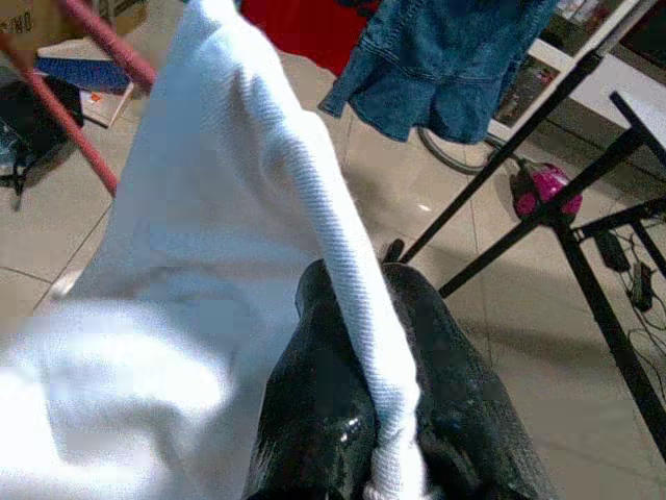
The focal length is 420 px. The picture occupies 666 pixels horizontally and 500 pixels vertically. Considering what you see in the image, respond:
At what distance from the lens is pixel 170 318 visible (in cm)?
10.5

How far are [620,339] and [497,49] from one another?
52.5cm

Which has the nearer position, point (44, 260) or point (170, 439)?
point (170, 439)

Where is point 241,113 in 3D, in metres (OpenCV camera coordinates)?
(-0.016, -0.023, 0.073)

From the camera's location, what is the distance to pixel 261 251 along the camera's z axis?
0.100 metres

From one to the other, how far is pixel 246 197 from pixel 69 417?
0.067m

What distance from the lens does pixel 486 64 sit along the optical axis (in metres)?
0.761

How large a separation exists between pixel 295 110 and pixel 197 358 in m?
0.063

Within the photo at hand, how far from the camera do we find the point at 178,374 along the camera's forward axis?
0.313 feet

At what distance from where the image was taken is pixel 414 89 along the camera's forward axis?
736 millimetres

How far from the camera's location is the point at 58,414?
0.099 metres

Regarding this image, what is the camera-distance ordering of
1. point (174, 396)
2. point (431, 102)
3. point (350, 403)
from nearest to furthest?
point (350, 403) → point (174, 396) → point (431, 102)

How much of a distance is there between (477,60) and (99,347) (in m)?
0.809

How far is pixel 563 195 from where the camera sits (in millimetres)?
807

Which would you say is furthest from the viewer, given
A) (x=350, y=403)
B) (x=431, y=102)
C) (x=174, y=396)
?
(x=431, y=102)

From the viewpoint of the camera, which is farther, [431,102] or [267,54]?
[431,102]

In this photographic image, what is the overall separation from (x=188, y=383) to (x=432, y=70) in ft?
2.393

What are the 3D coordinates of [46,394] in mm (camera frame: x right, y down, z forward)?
(-67, 35, 99)

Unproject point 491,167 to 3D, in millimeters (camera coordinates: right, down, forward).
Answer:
(306, -152, 807)

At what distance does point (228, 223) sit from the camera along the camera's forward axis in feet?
0.328

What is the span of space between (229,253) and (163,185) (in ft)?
0.074

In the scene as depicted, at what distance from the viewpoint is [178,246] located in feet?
0.356

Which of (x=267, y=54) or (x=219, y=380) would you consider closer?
(x=267, y=54)
